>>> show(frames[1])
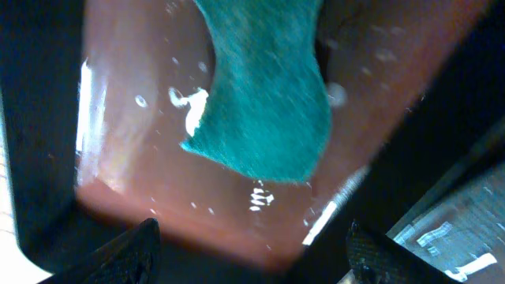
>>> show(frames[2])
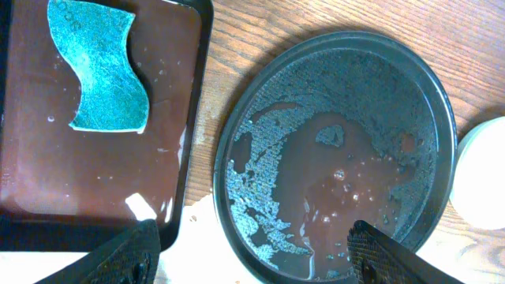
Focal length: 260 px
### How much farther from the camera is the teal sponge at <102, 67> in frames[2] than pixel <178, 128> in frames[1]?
8.3 centimetres.

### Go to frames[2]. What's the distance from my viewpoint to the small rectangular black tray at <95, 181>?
27.5 centimetres.

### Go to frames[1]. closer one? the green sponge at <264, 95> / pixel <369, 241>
Pixel <369, 241>.

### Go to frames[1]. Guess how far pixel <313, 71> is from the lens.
10.5 centimetres.

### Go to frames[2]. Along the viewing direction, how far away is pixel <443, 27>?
36.5 centimetres.

